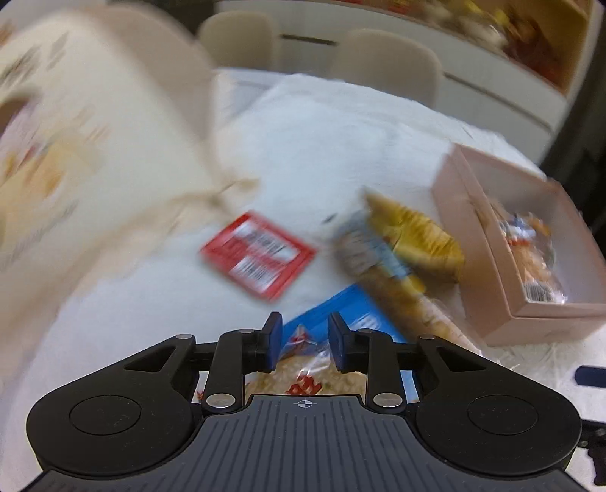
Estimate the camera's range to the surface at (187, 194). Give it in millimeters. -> 237 mm
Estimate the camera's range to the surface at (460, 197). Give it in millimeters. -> 239 mm
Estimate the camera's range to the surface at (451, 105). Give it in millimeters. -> 1003 mm
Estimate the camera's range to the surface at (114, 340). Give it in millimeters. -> 162 mm
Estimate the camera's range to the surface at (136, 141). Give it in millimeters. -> 195 mm
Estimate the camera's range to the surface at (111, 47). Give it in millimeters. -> 156 mm
